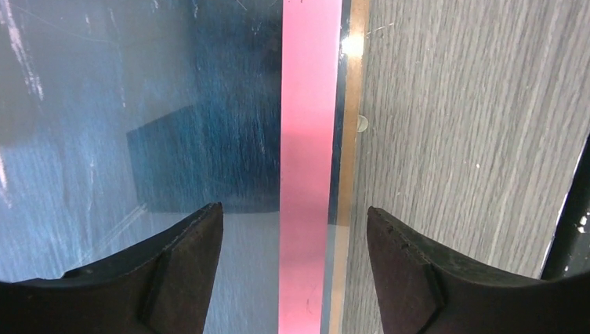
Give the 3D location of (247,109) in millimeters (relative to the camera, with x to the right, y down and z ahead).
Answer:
(-21, -26, 153)

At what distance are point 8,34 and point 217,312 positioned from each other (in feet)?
0.552

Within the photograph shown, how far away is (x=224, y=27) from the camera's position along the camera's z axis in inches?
5.60

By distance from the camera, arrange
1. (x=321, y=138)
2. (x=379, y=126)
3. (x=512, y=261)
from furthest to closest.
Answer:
(x=512, y=261), (x=379, y=126), (x=321, y=138)

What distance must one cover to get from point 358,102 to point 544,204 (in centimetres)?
10.7

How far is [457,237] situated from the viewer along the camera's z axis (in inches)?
6.82

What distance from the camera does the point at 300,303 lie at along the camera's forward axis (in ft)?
0.527

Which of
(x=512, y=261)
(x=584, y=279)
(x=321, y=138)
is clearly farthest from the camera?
(x=512, y=261)

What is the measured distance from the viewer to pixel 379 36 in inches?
5.65

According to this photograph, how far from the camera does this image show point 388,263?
11.2cm

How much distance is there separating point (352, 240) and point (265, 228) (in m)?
0.046

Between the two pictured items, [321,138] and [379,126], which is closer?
[321,138]

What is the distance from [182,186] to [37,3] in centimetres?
9.8

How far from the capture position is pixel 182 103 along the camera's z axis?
0.154 metres

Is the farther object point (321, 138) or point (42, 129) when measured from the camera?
point (42, 129)

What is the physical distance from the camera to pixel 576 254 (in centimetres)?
17.3

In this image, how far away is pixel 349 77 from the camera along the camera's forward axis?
0.149 meters

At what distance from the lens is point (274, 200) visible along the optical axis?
0.551 ft

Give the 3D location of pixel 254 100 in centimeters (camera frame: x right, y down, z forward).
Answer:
(-1.8, -2.9, 15.2)

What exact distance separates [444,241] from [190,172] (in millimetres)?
134

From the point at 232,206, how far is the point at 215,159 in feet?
0.084

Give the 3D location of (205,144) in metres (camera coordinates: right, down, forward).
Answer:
(-0.042, -0.010, 0.159)

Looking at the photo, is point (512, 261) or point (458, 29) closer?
point (458, 29)
